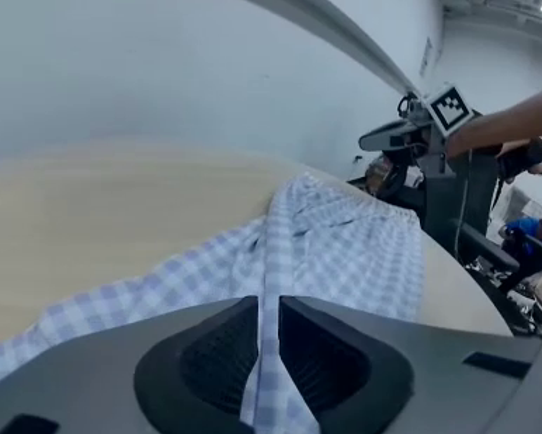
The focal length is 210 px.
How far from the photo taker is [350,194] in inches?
17.80

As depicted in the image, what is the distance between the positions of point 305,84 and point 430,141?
46.43 inches

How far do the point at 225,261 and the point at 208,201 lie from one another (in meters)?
0.133

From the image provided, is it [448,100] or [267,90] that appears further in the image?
[267,90]

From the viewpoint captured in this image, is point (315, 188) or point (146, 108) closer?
point (315, 188)

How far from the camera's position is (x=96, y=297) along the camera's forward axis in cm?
15.9

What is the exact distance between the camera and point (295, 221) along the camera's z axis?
1.048ft

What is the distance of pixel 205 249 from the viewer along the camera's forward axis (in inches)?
9.32

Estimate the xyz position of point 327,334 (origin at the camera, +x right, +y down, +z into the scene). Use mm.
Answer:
(22, 46, 77)

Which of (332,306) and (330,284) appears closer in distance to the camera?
(332,306)

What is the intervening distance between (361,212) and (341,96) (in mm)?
1553

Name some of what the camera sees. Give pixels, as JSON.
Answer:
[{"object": "cloth", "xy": [274, 398]}]

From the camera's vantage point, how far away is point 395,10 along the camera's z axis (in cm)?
116.4

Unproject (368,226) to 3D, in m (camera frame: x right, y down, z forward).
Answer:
(0.169, 0.019, 0.352)

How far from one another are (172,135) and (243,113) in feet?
1.304

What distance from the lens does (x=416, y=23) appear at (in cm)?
148.5

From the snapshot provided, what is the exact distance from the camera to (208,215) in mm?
297

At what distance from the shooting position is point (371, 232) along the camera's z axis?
0.340m
